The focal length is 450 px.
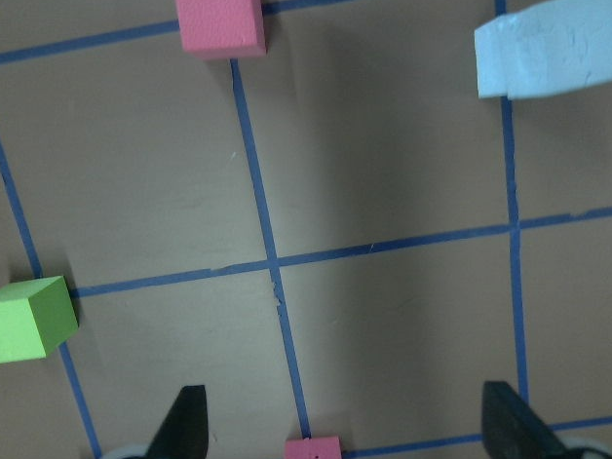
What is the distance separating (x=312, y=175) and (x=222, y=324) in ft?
0.591

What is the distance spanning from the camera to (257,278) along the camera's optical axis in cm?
45.8

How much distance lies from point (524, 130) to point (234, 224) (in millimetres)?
288

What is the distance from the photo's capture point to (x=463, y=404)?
487 millimetres

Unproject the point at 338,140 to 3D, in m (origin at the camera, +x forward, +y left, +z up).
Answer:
(0.424, -0.031, 0.083)

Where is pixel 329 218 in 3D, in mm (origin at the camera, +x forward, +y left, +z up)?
(442, -23, 11)

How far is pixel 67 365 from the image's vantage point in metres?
0.486

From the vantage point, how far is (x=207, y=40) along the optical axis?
35.0 cm

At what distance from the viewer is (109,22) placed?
0.405 m

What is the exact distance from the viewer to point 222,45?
1.150 ft

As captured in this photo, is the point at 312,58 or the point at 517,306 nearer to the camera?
the point at 312,58

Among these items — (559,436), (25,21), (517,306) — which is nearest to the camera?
(25,21)

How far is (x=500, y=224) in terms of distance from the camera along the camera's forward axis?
0.440 m

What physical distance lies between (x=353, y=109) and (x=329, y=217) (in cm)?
10.4

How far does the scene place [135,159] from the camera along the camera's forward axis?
0.432 metres

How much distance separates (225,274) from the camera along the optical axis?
457 mm

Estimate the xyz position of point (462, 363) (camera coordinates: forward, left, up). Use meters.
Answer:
(0.476, -0.165, -0.142)

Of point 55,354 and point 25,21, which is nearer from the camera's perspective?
point 25,21

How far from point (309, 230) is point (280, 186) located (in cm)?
5.2

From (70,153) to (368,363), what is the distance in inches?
14.35

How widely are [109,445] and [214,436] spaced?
12.1cm

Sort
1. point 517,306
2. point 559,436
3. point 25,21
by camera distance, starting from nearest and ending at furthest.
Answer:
point 25,21, point 517,306, point 559,436

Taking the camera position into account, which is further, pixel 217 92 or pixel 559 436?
pixel 559 436
